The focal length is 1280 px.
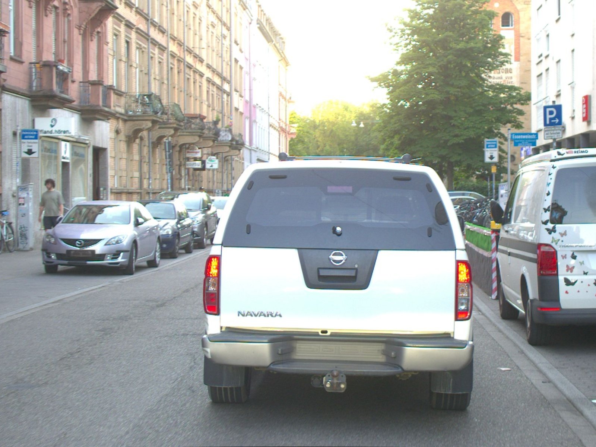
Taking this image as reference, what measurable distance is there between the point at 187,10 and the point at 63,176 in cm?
3082

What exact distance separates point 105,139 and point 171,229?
1580 centimetres

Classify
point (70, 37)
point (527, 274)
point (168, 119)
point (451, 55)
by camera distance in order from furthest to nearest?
point (451, 55) → point (168, 119) → point (70, 37) → point (527, 274)

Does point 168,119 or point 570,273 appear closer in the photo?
point 570,273

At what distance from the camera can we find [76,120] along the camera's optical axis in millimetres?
35477

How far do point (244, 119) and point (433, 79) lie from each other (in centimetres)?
1864

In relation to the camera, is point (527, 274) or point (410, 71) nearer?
point (527, 274)

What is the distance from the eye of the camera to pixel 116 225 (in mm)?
25047

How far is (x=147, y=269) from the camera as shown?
26086 mm

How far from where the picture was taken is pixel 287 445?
25.6 feet

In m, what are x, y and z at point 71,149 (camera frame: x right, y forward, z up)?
(-6.83, 38.46, 2.21)

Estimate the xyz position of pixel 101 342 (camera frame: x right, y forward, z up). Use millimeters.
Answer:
(-2014, 13073, -1214)

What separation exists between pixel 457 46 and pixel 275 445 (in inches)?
2171

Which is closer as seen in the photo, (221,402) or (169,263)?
(221,402)

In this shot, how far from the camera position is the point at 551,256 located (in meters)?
12.3

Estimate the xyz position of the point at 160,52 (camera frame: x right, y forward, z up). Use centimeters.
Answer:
(-586, 5420, 722)

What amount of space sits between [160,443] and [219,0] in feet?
224

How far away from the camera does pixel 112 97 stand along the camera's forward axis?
41.3 m

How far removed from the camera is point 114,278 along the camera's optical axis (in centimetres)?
2338

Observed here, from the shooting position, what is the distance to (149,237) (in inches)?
1006

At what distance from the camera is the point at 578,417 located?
29.8 ft

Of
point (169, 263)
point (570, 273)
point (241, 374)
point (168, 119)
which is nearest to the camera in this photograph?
point (241, 374)

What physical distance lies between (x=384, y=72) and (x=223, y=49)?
16.5 metres
